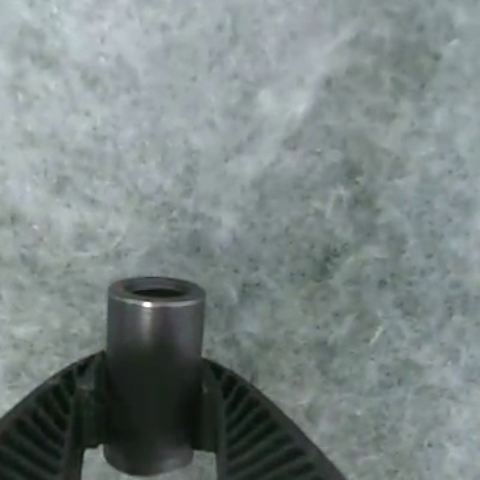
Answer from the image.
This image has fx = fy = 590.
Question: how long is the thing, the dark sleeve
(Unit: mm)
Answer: 39 mm

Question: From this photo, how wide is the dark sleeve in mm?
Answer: 18 mm

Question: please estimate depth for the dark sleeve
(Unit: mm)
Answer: 111 mm

